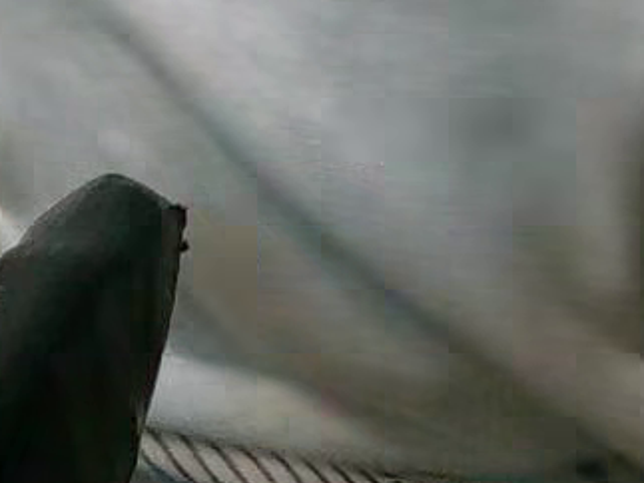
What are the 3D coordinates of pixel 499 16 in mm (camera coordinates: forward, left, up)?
(75, -17, 21)

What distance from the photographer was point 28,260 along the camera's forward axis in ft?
0.25

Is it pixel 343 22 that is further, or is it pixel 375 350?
pixel 375 350

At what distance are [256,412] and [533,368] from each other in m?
0.06

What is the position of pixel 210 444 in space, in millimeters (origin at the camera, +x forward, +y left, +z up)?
(147, 19, -35)

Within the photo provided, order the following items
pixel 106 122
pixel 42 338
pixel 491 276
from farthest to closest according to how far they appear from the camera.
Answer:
pixel 106 122 → pixel 491 276 → pixel 42 338

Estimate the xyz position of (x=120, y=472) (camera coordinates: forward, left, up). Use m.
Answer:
(0.084, 0.020, -0.023)

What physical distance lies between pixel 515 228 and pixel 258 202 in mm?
34

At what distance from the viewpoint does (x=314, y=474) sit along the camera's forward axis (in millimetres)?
146

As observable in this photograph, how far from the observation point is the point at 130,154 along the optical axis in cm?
11.5

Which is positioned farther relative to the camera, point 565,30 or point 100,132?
point 100,132

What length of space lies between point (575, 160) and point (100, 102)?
2.56 inches

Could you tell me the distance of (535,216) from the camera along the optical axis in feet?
0.28

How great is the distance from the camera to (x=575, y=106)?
75 millimetres

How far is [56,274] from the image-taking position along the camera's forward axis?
0.241 ft

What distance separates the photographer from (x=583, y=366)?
10.0 centimetres

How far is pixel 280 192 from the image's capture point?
0.332ft

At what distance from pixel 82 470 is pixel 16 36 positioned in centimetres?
6.6

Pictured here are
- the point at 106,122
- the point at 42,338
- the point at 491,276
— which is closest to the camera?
the point at 42,338

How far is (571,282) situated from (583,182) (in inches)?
0.53

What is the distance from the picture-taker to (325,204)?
0.319ft

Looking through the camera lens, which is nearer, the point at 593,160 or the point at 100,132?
the point at 593,160
